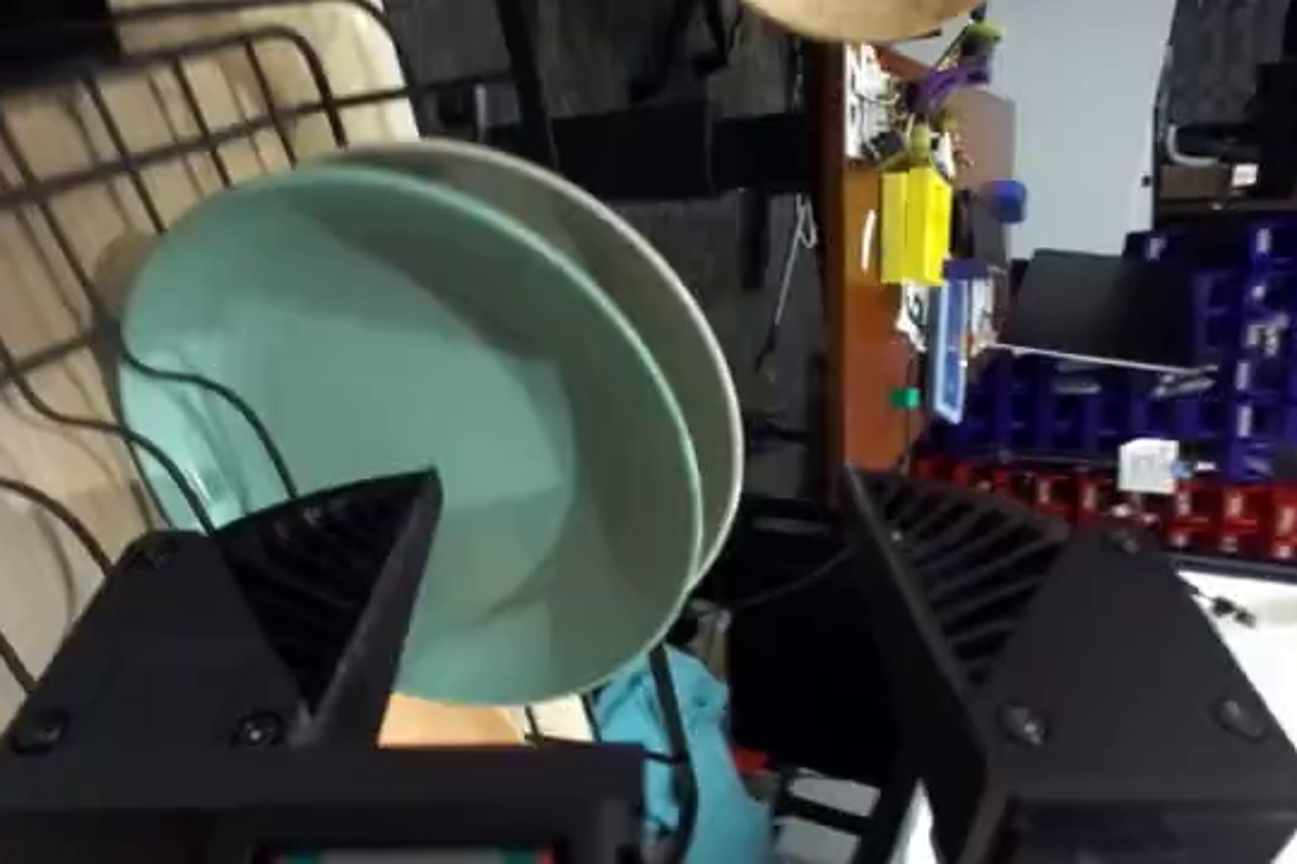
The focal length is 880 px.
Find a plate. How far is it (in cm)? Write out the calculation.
Pixel: (393, 410)
Opposite edges: (261, 182), (631, 659)
Apparent size = √((631 − 261)² + (659 − 182)²) = 604 px
True size ≈ 17.0 cm
Depth = focal length × true size ÷ apparent size = 880 × 17.0 ÷ 604 = 24.8 cm
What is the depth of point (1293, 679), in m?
1.997
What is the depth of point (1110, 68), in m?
2.957
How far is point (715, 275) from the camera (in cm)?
275.0
